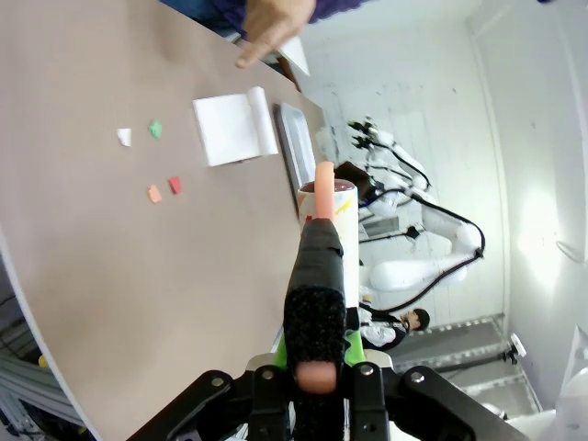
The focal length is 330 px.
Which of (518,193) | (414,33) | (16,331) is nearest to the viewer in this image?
(16,331)

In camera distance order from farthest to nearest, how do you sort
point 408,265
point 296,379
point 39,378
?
point 408,265 → point 39,378 → point 296,379

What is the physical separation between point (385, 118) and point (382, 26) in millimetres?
1153

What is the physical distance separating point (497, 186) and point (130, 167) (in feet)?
13.46

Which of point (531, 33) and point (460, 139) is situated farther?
point (460, 139)

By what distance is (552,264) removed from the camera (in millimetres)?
2442

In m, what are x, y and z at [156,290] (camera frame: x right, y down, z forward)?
(-0.146, 0.069, 0.324)

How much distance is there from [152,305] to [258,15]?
1.196ft

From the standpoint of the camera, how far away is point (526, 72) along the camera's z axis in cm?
230.6

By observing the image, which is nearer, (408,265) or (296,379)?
(296,379)

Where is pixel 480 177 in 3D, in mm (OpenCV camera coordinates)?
(2199, -562, 3532)

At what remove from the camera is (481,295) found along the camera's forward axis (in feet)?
12.51

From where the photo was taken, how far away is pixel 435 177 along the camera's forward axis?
3716 mm

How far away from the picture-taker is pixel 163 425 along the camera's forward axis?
74 mm

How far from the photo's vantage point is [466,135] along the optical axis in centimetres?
349.1

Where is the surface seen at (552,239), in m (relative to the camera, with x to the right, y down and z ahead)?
(2.347, 0.131, 2.416)

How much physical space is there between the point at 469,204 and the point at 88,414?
4.14 metres

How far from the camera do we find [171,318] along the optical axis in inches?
13.32

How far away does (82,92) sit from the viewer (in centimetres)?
24.9

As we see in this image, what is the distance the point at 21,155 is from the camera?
0.18m

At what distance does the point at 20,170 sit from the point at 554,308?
352.1cm

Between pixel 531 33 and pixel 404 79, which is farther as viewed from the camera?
pixel 404 79

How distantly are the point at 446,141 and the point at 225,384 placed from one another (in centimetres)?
406.0
